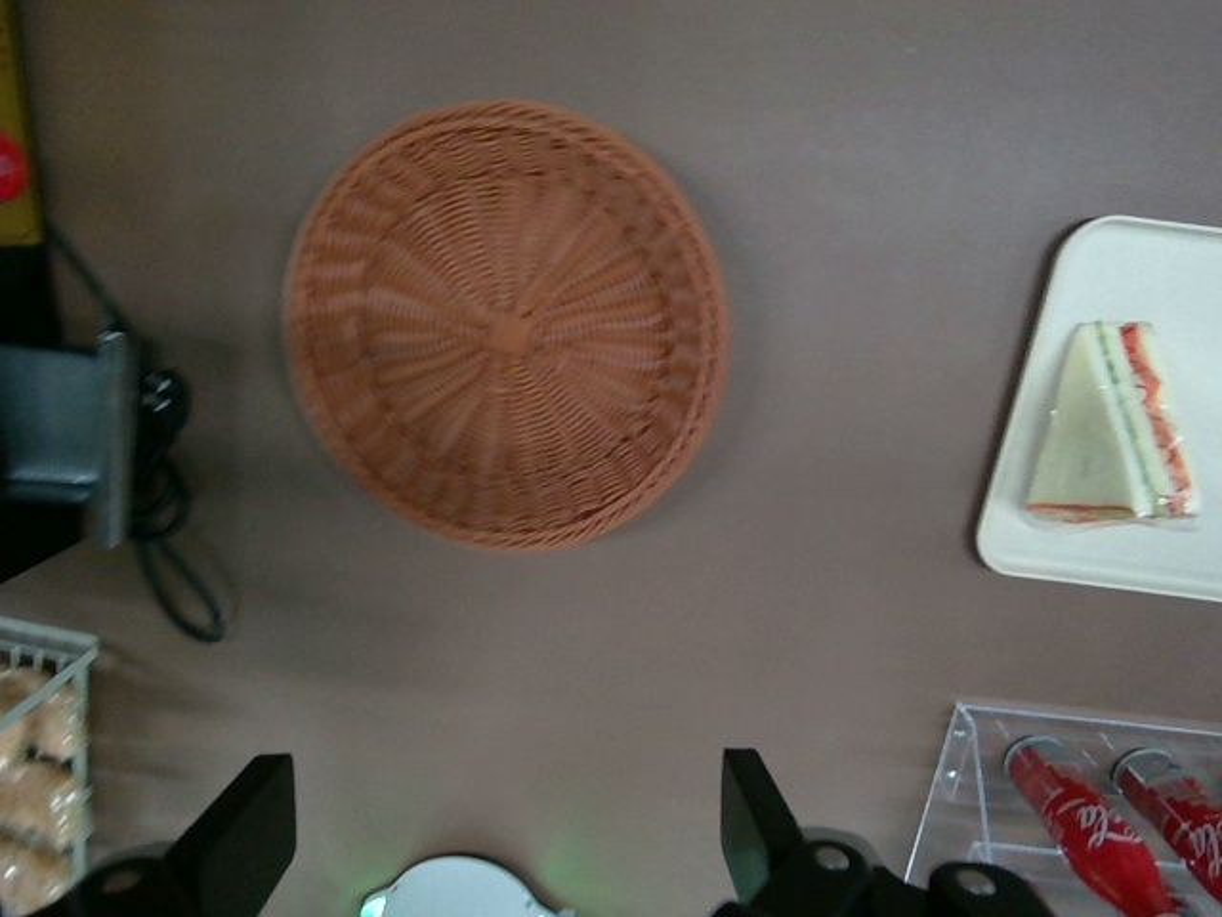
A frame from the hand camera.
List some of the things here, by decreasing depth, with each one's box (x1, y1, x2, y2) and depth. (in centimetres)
- clear plastic bin: [905, 703, 1222, 917]; 63.7 cm
- packaged bread: [0, 760, 86, 850]; 62.2 cm
- white wire basket: [0, 617, 99, 881]; 61.6 cm
- packaged bread: [0, 667, 86, 760]; 60.7 cm
- red Coca-Cola bottle: [1111, 749, 1222, 902]; 57.7 cm
- round wicker basket: [284, 101, 727, 550]; 52.3 cm
- red Coca-Cola bottle: [1004, 736, 1176, 917]; 50.9 cm
- white rectangular tray: [978, 216, 1222, 600]; 50.4 cm

